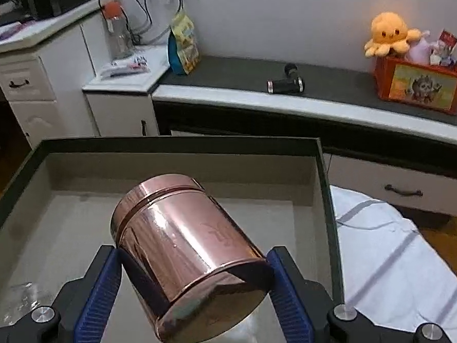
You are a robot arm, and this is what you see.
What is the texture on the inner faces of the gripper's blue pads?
The blue pads have fine ridges running across them.

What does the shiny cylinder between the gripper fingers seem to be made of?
It seems to be made of polished, copper-coloured metal.

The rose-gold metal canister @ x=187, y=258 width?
4.0 centimetres

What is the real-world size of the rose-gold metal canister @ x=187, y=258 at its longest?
6.3 centimetres

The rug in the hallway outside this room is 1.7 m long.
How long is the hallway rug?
1.7 m

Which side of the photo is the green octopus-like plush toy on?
The right, but it's orange, not green.

